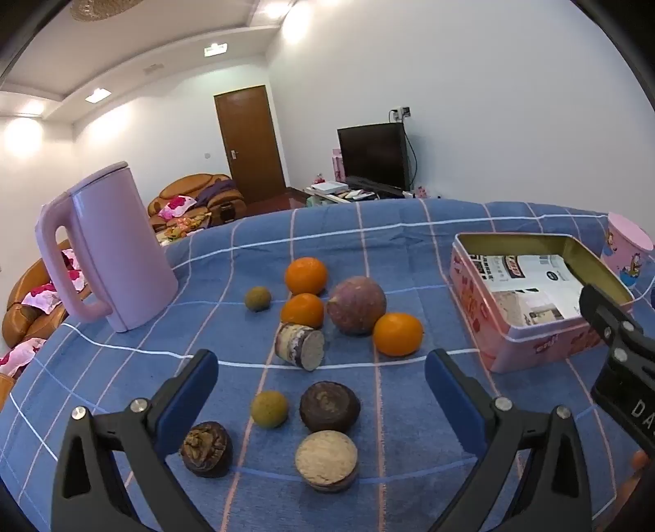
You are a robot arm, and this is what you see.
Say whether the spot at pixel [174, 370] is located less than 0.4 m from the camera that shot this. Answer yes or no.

yes

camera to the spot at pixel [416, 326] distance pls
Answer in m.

0.179 m

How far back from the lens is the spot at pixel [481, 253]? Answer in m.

0.253 m

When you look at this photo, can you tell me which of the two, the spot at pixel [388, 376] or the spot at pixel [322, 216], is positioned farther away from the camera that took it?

the spot at pixel [322, 216]

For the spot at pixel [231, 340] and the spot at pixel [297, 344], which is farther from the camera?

the spot at pixel [231, 340]

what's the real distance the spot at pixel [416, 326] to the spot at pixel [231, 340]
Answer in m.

0.171 m

